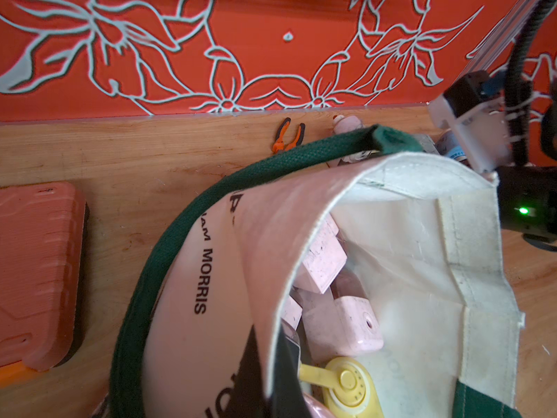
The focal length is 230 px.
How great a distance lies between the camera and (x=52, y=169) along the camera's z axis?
33.0 centimetres

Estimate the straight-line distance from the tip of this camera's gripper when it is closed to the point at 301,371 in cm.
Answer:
12.9

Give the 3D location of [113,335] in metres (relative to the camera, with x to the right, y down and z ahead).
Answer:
(-0.179, 0.129, 0.244)

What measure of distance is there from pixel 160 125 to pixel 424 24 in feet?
1.952

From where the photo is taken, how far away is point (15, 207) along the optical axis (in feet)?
0.781

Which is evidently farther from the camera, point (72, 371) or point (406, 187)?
point (72, 371)

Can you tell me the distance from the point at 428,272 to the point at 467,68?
0.719 metres

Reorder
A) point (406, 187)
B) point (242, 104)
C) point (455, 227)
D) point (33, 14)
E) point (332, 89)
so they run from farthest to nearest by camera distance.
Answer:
point (332, 89) → point (242, 104) → point (33, 14) → point (455, 227) → point (406, 187)

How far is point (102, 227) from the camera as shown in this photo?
0.991ft

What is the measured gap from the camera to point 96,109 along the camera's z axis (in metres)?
0.408

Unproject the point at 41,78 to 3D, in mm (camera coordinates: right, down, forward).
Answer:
(-384, -198, 345)

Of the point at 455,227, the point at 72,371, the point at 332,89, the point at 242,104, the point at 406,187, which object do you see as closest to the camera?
the point at 406,187

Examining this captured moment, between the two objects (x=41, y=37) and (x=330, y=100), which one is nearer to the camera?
(x=41, y=37)

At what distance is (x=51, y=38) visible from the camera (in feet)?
1.034

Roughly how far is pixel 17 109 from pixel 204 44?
33.6 centimetres

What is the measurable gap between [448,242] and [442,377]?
0.121 metres

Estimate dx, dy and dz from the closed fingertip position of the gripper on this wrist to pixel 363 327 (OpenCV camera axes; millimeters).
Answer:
(87, 57, 134)

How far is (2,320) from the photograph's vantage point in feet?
0.619

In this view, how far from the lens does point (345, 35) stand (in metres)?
0.475

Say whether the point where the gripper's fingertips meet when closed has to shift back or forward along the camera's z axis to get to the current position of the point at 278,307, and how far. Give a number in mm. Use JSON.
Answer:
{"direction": "back", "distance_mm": 20}

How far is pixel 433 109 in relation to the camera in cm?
28.7

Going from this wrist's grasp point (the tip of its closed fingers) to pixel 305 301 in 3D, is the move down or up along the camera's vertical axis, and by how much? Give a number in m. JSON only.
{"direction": "down", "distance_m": 0.043}

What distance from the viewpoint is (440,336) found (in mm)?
228

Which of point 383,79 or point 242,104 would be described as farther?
point 383,79

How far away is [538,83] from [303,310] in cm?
76.2

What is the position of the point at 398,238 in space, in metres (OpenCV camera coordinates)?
(0.110, 0.025, 0.225)

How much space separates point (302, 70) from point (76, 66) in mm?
413
